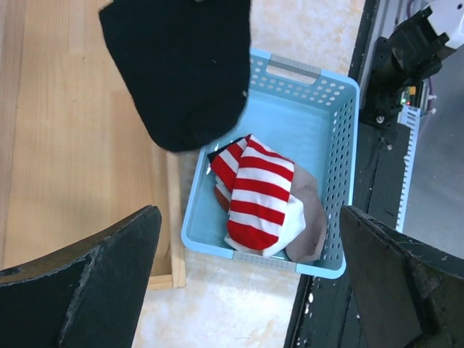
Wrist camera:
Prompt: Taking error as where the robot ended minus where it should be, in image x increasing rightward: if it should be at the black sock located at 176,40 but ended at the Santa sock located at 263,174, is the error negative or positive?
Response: Positive.

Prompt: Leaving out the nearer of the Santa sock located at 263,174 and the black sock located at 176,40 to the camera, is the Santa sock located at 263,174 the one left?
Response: Yes.

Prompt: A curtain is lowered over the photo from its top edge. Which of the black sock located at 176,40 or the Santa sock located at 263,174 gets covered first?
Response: The black sock.

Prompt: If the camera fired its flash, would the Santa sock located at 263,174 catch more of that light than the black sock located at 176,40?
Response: No.

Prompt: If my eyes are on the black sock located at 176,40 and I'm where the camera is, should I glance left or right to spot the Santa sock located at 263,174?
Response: Right.

